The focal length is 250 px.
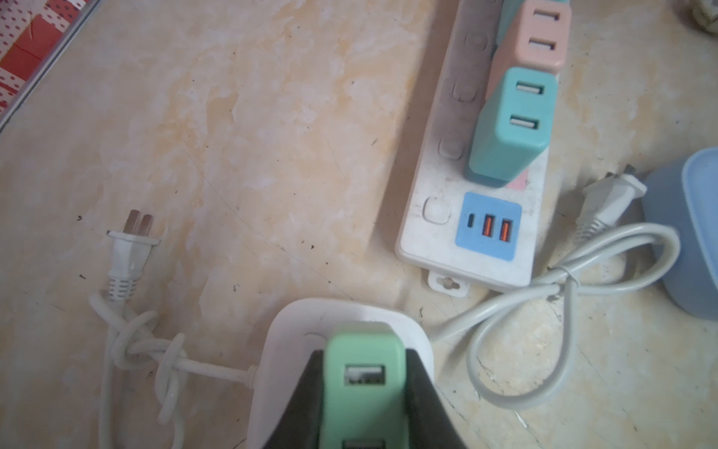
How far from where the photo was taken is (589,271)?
6.66 inches

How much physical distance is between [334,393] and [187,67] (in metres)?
0.295

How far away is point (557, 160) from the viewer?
0.189 metres

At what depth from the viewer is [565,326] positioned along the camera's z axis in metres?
0.134

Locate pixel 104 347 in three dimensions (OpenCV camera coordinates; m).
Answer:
(-0.189, 0.085, 0.183)

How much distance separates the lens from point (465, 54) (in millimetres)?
179

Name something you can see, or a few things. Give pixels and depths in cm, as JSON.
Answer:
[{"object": "small rounded white socket block", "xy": [295, 324], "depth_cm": 14.7}]

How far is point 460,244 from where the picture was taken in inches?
5.91

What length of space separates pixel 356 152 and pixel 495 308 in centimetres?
14.0

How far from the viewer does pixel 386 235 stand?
0.609ft

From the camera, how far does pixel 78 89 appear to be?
0.245 meters

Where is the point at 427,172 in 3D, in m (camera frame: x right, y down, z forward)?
(0.040, -0.030, 0.162)

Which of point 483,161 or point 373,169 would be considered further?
point 373,169

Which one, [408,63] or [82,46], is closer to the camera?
[408,63]

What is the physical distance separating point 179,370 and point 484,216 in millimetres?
210

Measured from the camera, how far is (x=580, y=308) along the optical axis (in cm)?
16.4

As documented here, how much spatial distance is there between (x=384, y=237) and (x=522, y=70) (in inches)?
4.68

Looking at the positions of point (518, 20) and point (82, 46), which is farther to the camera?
point (82, 46)
